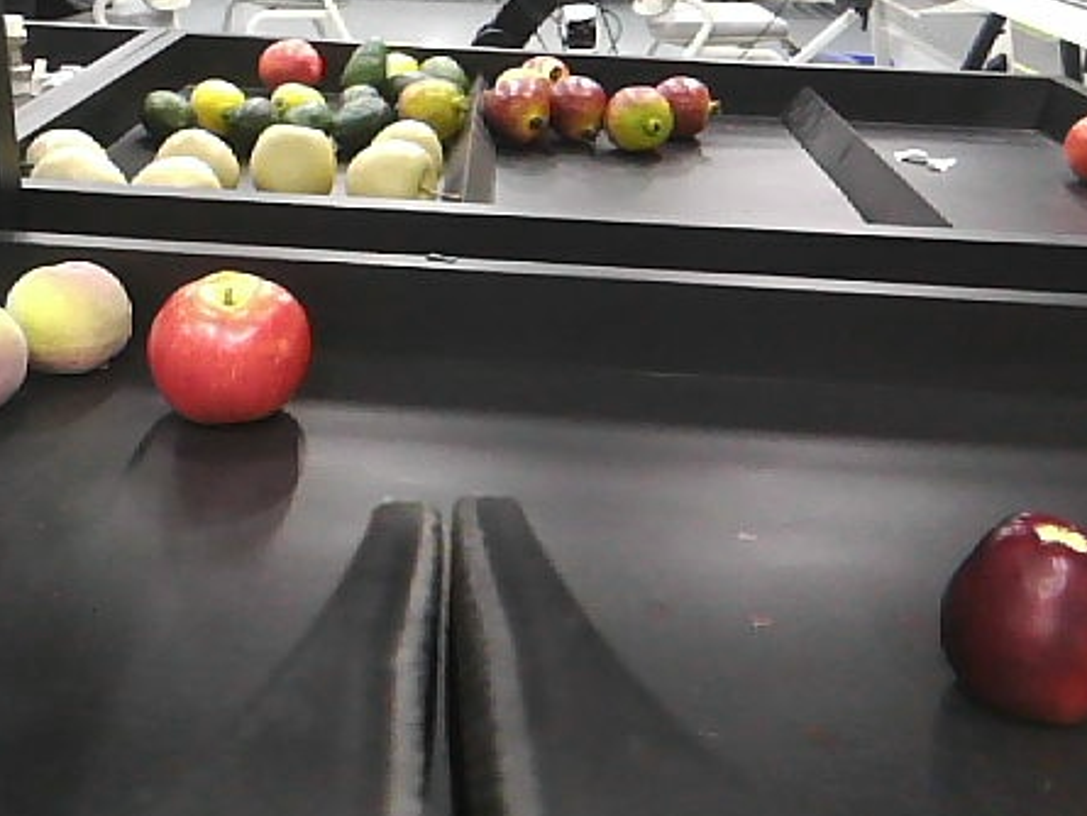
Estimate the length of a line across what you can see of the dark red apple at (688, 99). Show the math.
True size ≈ 7.6 cm
Opposite edges: (680, 73), (700, 133)
Apparent size = √((700 - 680)² + (133 - 73)²) = 63 px
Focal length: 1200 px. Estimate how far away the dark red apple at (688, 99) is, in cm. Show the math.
Depth = focal length · true size / apparent size = 1200 · 7.6 / 63 = 144.8 cm
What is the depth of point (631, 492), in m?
0.70
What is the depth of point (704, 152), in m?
1.41
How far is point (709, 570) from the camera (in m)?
0.63
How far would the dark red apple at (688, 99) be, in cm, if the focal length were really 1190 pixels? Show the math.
Depth = focal length · true size / apparent size = 1190 · 7.6 / 63 = 143.6 cm
